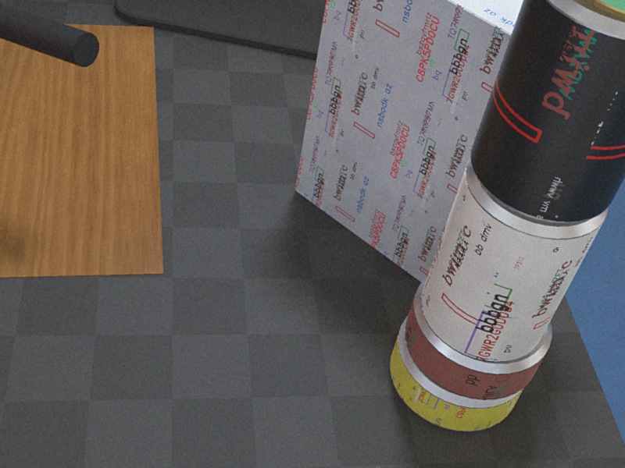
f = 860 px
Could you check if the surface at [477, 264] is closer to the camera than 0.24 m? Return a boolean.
false
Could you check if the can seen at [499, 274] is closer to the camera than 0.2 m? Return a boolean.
false
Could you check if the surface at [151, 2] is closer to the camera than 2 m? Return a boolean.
true
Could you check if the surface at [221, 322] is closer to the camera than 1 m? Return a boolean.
true
